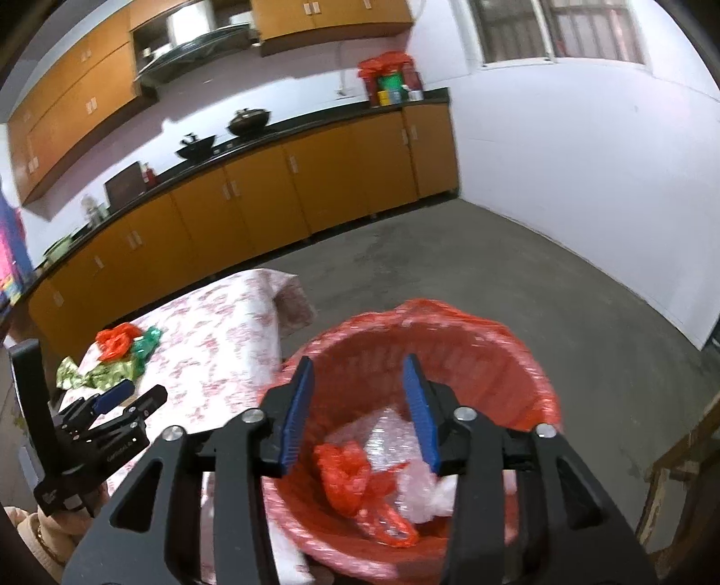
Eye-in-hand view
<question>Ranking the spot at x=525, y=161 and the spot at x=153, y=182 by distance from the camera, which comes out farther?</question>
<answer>spot at x=153, y=182</answer>
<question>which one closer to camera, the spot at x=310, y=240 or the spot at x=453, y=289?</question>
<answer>spot at x=453, y=289</answer>
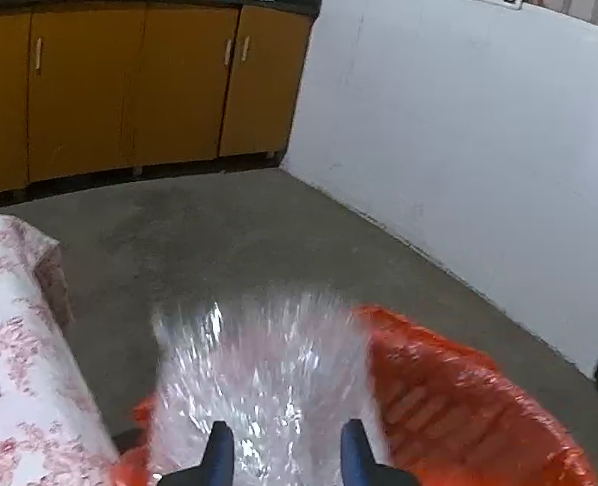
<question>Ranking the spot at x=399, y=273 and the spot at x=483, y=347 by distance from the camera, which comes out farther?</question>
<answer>spot at x=399, y=273</answer>
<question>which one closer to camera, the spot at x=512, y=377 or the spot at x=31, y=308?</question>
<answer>spot at x=31, y=308</answer>
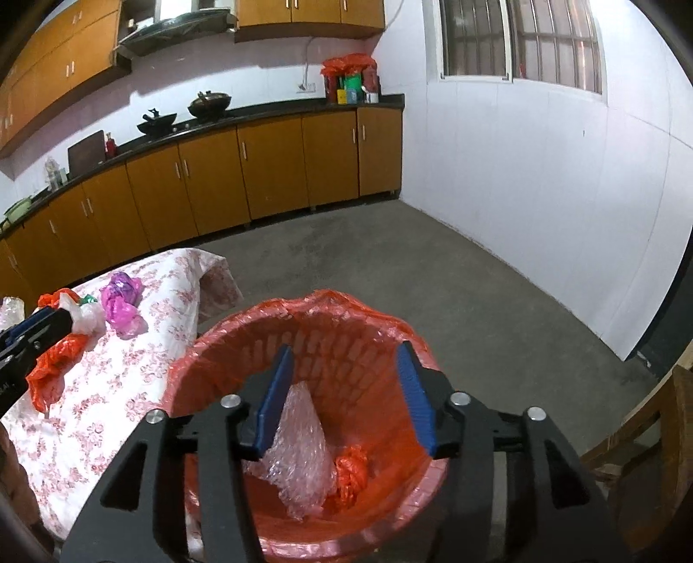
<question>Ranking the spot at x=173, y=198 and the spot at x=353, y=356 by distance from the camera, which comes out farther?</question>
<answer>spot at x=173, y=198</answer>
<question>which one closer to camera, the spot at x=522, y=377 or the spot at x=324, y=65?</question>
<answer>spot at x=522, y=377</answer>
